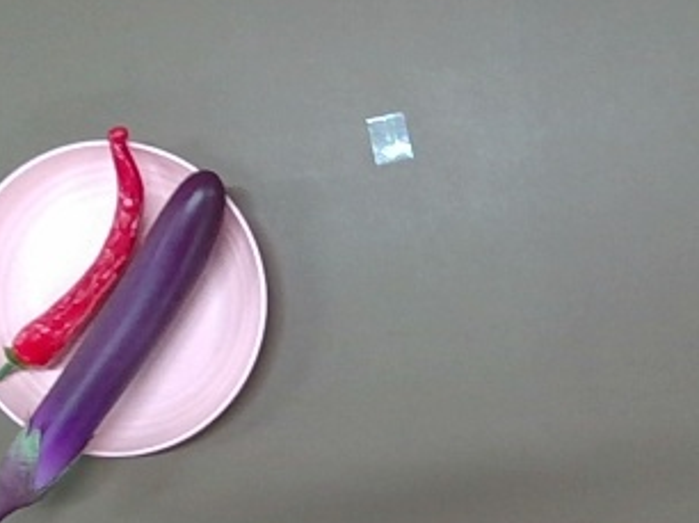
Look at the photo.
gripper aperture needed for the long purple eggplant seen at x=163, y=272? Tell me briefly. It measures about 35 mm.
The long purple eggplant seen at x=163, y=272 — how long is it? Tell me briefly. 241 mm, roughly.
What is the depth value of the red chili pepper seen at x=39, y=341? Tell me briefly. 554 mm, roughly.
